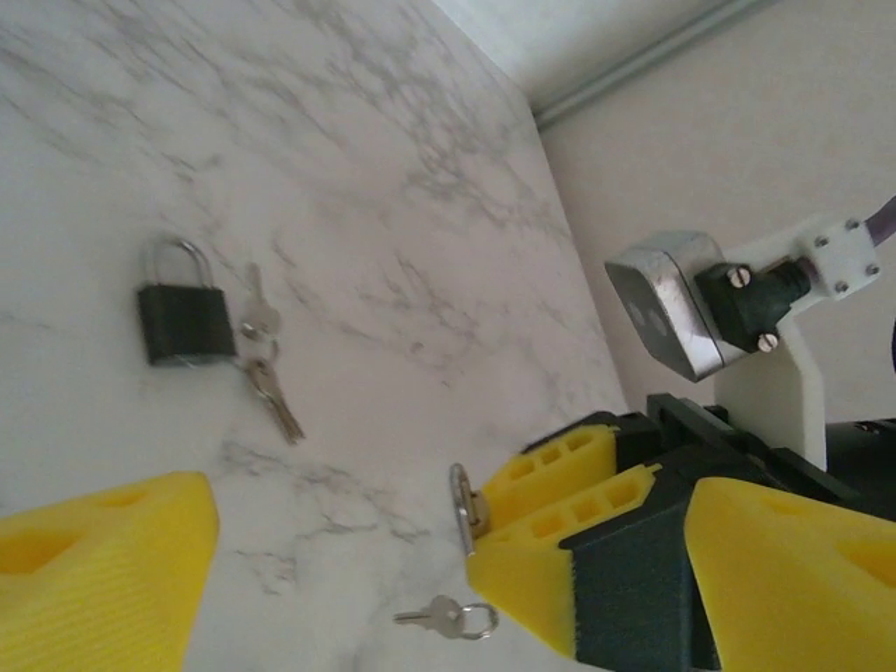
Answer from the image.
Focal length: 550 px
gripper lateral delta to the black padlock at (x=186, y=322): left by 95 mm
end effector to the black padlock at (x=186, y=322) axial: 100 mm
